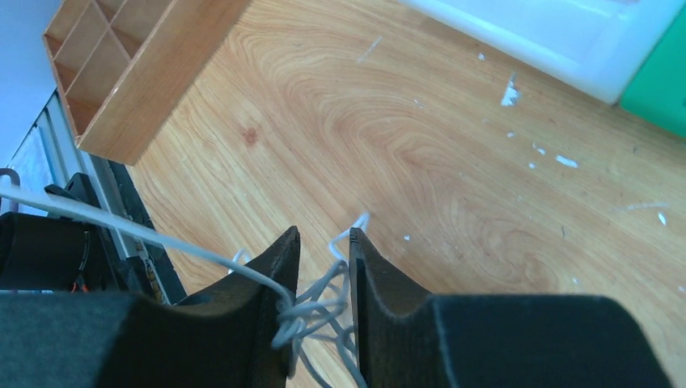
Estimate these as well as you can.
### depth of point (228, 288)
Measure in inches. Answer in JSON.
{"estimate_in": 3.3}

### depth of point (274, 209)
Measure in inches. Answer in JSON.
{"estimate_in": 9.0}

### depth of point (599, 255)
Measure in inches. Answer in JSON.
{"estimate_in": 5.3}

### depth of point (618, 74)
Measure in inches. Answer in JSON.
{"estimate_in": 4.6}

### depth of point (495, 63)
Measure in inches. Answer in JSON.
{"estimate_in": 7.0}

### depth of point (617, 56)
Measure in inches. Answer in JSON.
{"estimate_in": 4.5}

